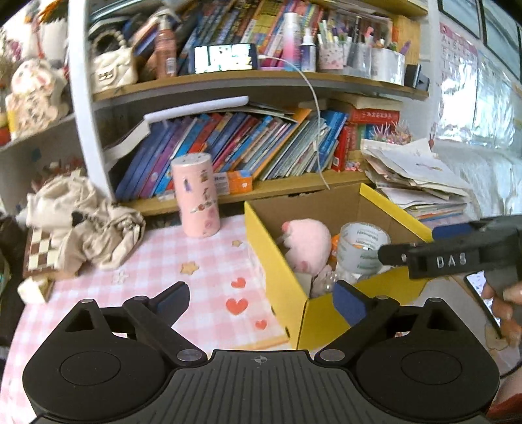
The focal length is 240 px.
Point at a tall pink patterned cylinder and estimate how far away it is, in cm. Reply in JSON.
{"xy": [192, 175], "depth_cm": 43.7}
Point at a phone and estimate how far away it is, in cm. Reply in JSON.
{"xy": [240, 56], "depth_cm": 45.2}
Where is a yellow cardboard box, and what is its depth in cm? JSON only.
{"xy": [312, 323], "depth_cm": 24.6}
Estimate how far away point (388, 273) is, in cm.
24.5
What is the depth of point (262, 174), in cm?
65.4
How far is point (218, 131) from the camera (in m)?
0.56
